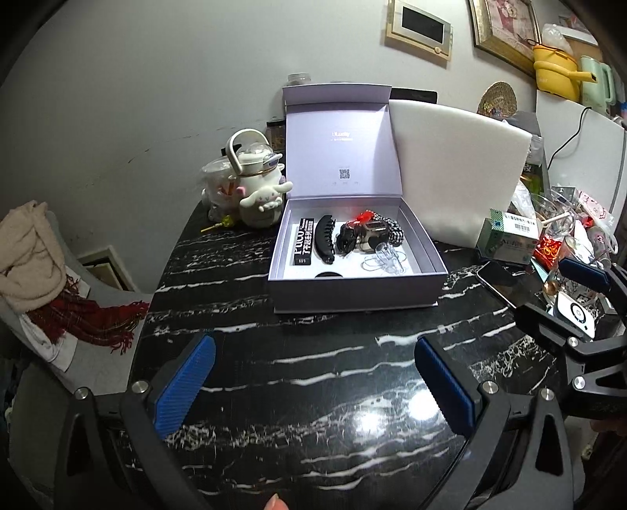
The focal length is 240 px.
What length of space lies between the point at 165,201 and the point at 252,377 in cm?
65.6

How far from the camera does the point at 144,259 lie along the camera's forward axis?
2.463ft

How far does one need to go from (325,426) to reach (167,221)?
2.481 feet

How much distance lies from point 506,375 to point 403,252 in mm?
256

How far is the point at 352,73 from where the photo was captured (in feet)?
1.651

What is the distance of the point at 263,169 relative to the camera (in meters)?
0.396

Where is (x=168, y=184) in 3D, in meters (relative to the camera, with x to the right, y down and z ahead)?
(-0.440, -0.249, 0.612)

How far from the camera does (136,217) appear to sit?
2.125 ft

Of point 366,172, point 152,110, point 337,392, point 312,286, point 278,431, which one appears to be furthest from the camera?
point 152,110

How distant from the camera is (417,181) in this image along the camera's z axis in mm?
395

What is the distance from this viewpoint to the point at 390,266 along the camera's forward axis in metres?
0.357

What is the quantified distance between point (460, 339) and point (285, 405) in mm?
222

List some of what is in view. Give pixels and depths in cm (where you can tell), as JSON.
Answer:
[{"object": "black marbled bench", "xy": [314, 392], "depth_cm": 22.4}, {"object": "clear clip", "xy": [386, 255]}, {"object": "black carton", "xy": [304, 241], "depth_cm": 39.2}, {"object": "open lavender box", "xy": [355, 292], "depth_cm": 28.4}]

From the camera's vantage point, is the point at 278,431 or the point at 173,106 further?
the point at 173,106

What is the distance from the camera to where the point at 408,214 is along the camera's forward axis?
0.400 m

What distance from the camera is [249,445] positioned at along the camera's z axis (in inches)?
7.06

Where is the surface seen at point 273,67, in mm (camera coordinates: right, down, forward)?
(-103, -520, 468)

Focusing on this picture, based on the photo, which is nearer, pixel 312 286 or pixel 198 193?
pixel 312 286
